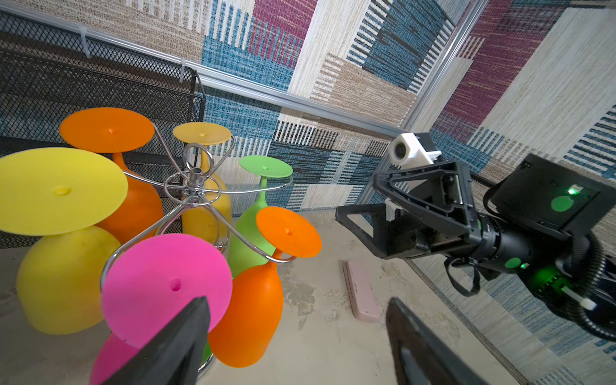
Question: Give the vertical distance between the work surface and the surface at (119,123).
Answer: 0.338 m

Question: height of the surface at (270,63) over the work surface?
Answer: 0.422 m

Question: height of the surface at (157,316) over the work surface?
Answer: 0.322 m

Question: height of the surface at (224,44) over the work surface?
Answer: 0.425 m

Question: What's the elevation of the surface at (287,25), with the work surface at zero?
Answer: 0.502 m

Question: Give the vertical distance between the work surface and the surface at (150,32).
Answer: 0.401 m

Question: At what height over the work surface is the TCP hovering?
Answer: 0.382 m

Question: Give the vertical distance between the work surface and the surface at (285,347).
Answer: 0.000 m

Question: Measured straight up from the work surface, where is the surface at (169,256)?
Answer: 0.327 m

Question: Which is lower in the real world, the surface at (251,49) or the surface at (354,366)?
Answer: the surface at (354,366)

